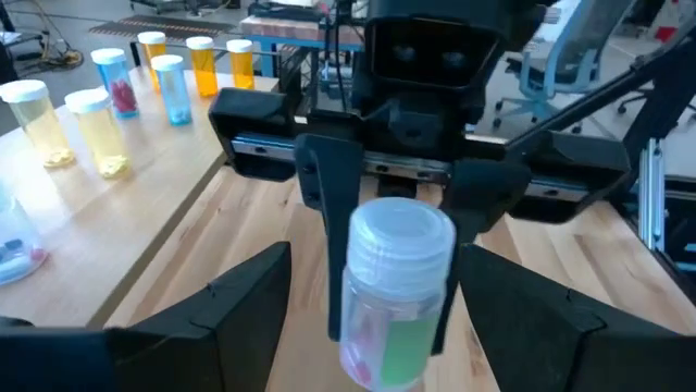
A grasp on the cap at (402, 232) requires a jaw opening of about 3.0 cm.
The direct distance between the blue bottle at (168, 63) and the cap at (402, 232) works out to 30.6 cm.
